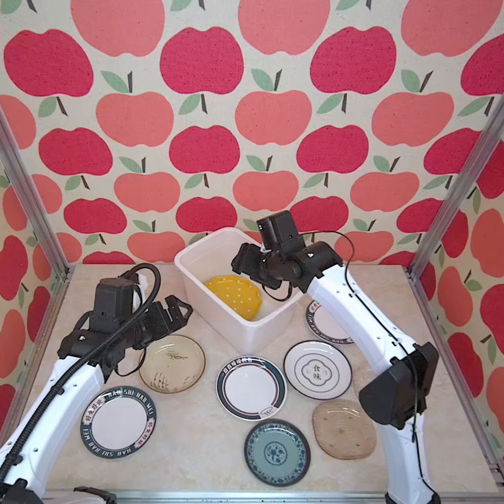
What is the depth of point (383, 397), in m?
0.550
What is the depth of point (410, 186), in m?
1.047
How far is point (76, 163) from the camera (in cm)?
99.2
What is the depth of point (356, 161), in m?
0.997
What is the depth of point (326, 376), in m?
0.979
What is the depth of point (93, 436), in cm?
87.4
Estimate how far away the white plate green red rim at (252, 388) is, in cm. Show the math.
True span ≈ 17.7 cm
Opposite edges: (252, 355), (252, 421)
Span in the image = 421 - 355 = 66 px
Focal length ≈ 370 px
Distance = focal length × true span / span in the image = 370 × 17.7 / 66 = 99.2 cm
